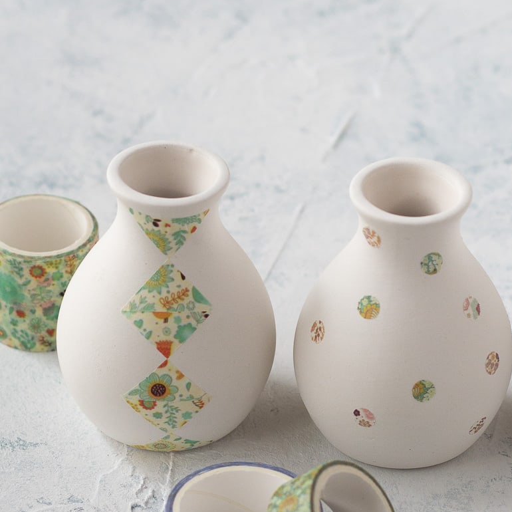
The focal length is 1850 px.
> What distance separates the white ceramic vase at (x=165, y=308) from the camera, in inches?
21 inches.
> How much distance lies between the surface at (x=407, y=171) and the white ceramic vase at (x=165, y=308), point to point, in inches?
3 inches.
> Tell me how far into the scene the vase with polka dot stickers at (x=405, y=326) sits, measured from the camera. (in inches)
21 inches.
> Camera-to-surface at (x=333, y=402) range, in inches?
22 inches.
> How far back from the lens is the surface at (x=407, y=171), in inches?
21 inches.
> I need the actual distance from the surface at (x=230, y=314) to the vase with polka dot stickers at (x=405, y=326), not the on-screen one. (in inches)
2 inches.
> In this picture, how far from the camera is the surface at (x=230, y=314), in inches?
22 inches.
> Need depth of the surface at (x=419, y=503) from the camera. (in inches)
22 inches.
